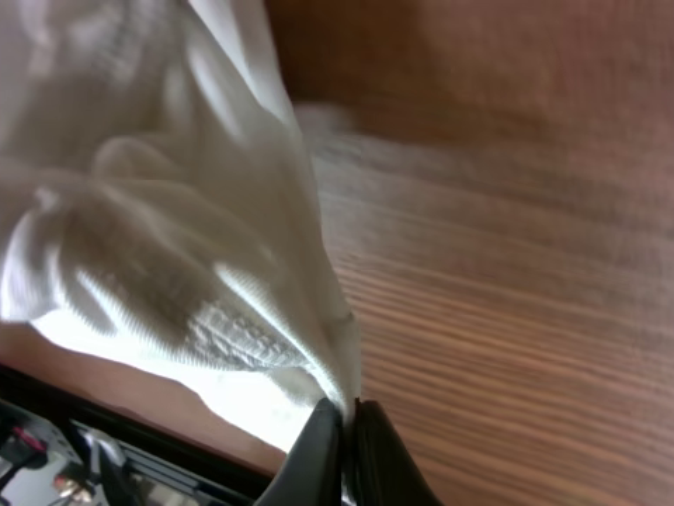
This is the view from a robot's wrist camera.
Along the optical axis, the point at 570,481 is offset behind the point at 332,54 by 0.069 metres.
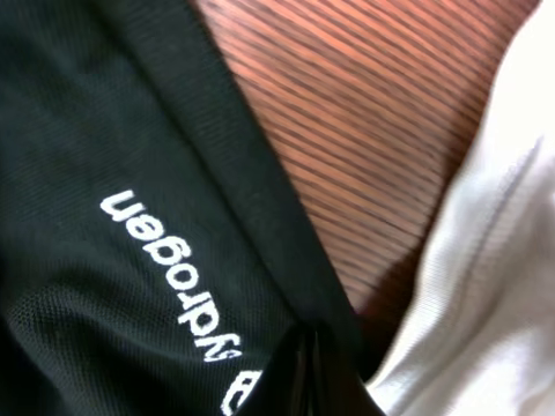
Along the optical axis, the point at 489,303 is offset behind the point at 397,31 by 0.024 metres.
